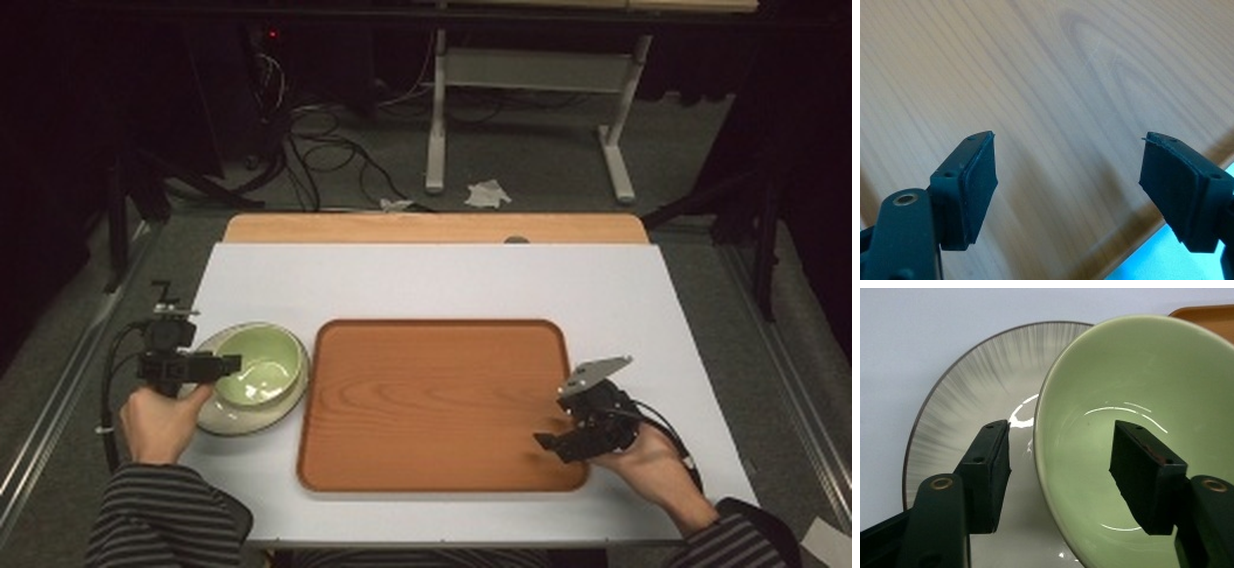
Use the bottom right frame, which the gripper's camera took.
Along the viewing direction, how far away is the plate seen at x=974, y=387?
Close to 15.2 cm.
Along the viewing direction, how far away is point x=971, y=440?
Close to 15.2 cm.
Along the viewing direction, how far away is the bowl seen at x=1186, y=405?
Close to 15.2 cm.
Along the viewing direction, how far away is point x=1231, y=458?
Close to 14.1 cm.
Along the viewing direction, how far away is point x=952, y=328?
Close to 17.7 cm.
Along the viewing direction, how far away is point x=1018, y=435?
Close to 16.0 cm.
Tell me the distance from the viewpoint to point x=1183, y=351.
About 13.2 cm from the camera.
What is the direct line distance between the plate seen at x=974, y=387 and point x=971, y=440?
roughly 3.2 cm
